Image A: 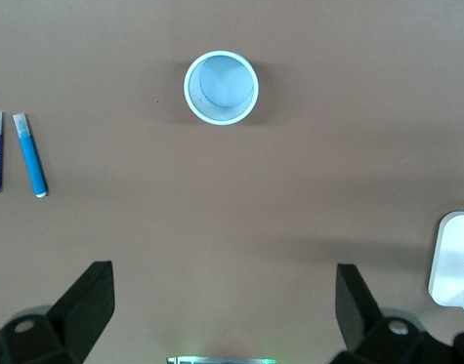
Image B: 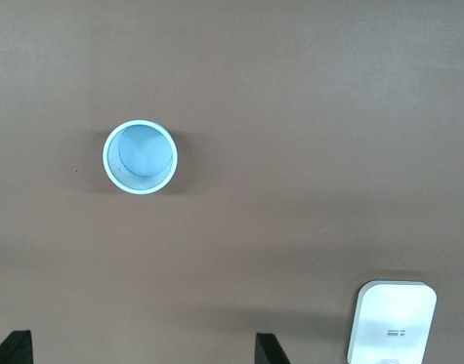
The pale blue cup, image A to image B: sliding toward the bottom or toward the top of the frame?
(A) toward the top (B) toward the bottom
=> B
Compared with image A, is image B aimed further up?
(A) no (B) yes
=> B
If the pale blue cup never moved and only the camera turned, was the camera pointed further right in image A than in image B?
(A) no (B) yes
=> A
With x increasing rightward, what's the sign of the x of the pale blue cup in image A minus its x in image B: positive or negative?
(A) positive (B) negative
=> A
